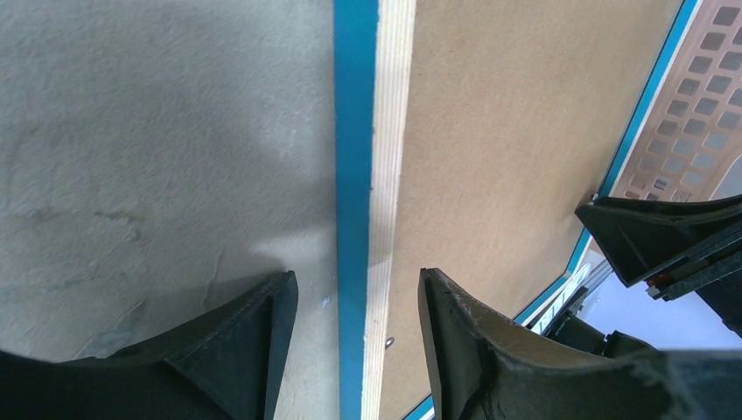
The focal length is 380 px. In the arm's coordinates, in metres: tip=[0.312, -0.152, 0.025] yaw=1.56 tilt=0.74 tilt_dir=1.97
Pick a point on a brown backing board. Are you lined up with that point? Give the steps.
Brown backing board: at (532, 67)
Going straight down, the gripper lands at: (328, 253)
Error right in the picture ≈ 0.126 m
Error up in the picture ≈ 0.062 m
Picture right, in the arm's axes = (cos(yaw), sin(yaw)) = (cos(1.56), sin(1.56)) = (0.011, 1.000)
Picture up, in the arm's axes = (-sin(yaw), cos(yaw)) = (-1.000, 0.011)
Move = error right × picture right + error up × picture up = 0.126 × (0.011, 1.000) + 0.062 × (-1.000, 0.011) = (-0.061, 0.127) m
New position = tip + move = (0.312, -0.152) + (-0.061, 0.127) = (0.251, -0.025) m
Length of the move = √((-0.061)² + 0.127²) = 0.141 m
Lined up (within 0.02 m)? 0.141 ≥ 0.02, so no
